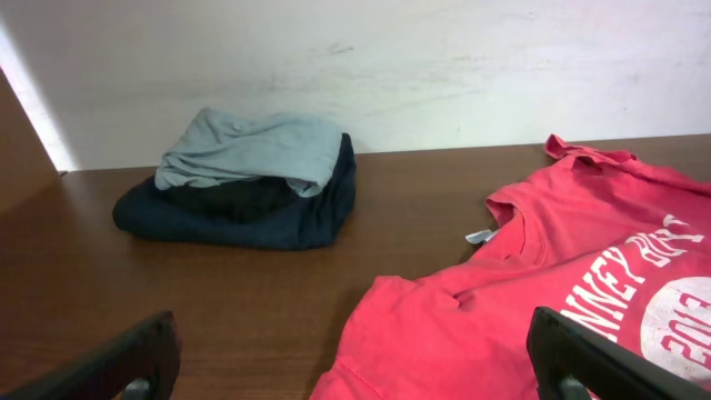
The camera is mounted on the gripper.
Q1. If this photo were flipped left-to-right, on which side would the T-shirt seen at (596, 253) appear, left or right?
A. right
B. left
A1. B

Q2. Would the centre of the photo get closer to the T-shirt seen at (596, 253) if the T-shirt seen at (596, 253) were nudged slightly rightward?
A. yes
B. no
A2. B

